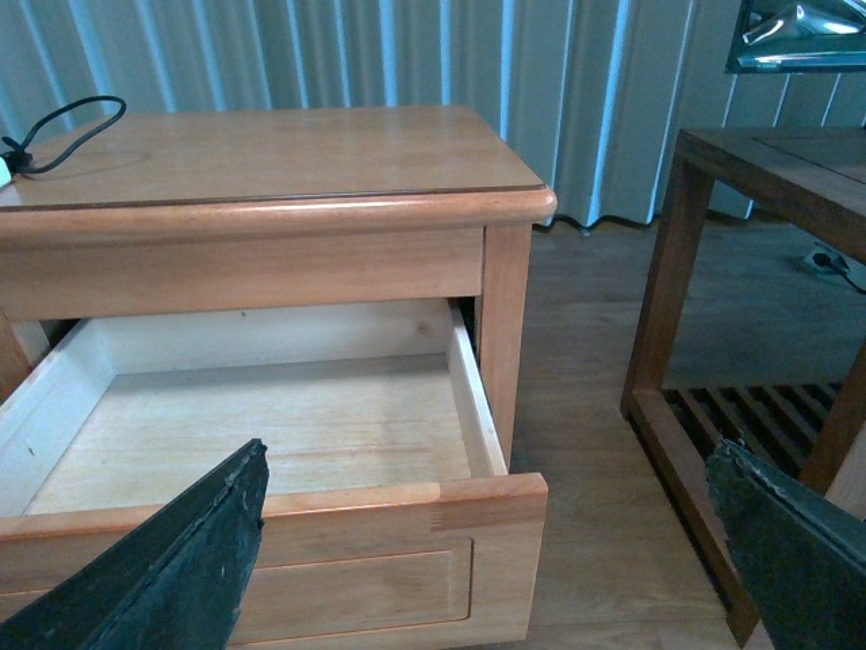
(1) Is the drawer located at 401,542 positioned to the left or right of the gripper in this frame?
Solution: left
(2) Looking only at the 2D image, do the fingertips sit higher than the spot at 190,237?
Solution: no
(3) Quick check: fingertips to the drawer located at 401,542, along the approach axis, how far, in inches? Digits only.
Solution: 4.5
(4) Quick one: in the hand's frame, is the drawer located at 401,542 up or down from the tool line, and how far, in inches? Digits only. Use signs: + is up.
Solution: -6.6
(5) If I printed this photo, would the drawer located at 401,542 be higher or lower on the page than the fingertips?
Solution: lower
